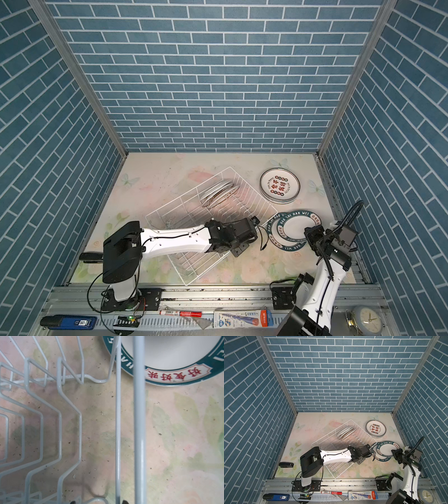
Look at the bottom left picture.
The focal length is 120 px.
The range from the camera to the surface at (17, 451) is 161 millimeters.
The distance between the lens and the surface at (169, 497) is 147 millimeters.
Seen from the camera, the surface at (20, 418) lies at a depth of 170 millimeters.
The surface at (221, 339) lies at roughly 168 millimeters from the camera.
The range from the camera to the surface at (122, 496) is 148 millimeters.
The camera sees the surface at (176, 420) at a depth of 164 millimeters.
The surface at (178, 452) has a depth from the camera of 157 millimeters.
